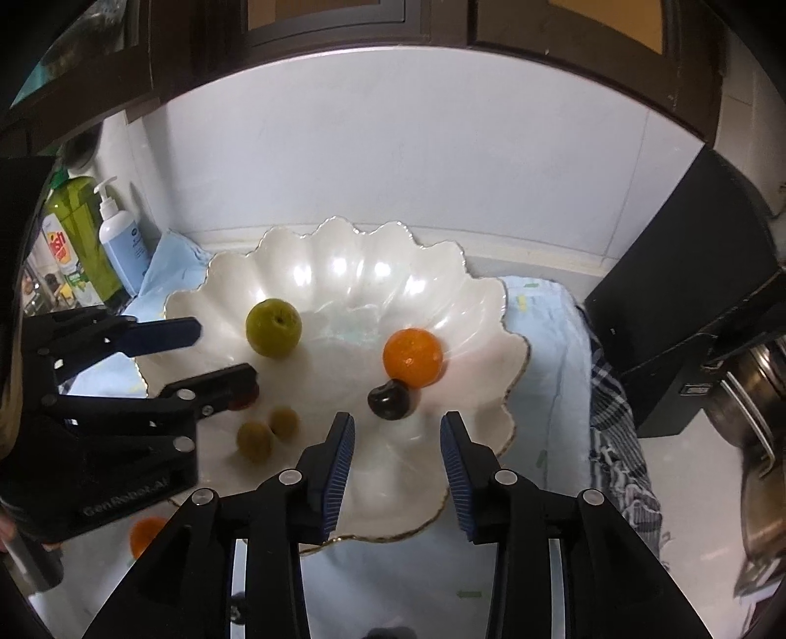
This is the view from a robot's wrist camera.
Guess how far the dark fruit located at (389, 399) is from the lens. I need it in inches. Answer: 8 in.
Would the dark fruit located at (389, 399) make it through a 0.5 in-wide passage? Answer: No.
How far away from the viewer does the green fruit located at (273, 327) sit? I need it in inches. Answer: 9 in.
Checking: how far is the orange located at (413, 356) from my camera right now? I need it in inches. Answer: 8 in.
